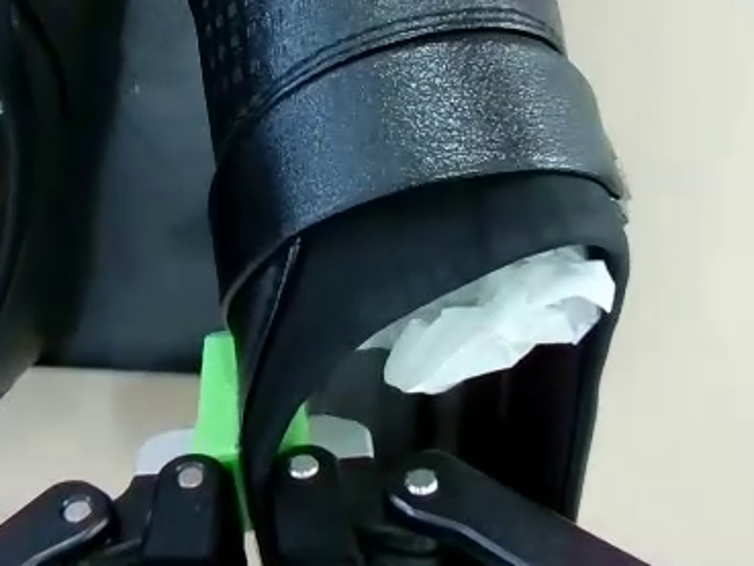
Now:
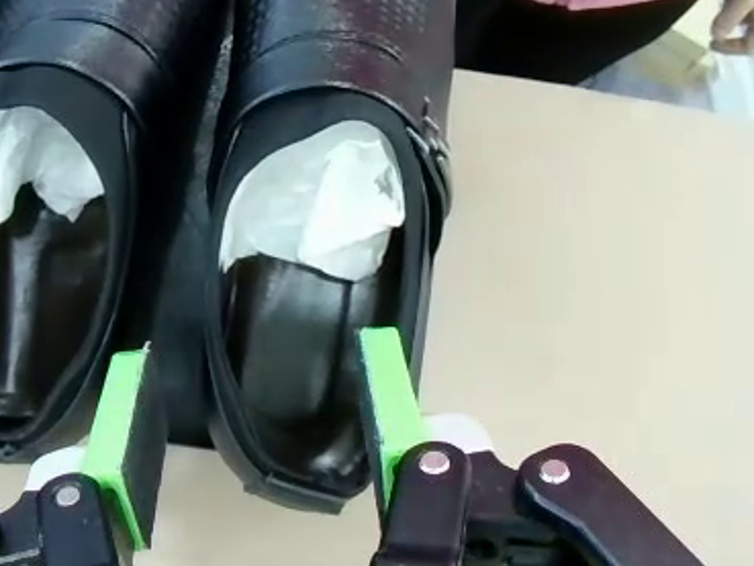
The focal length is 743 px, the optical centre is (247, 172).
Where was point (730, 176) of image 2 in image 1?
[722, 41]
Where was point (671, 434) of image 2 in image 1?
[676, 321]
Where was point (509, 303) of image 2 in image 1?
hidden
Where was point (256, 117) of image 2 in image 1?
moved
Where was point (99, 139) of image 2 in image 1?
out of view
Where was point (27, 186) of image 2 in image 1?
out of view
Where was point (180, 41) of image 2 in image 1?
out of view
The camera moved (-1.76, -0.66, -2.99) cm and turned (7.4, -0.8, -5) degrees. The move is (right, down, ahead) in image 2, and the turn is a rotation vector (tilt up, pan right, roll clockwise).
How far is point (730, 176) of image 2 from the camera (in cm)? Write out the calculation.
Same point in image 1: (722, 41)
Lens distortion: too large to triangulate
Estimated depth: about 39.4 cm
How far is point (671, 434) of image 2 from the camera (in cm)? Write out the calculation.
Same point in image 1: (676, 321)
Lens distortion: too large to triangulate
Estimated depth: about 34.3 cm
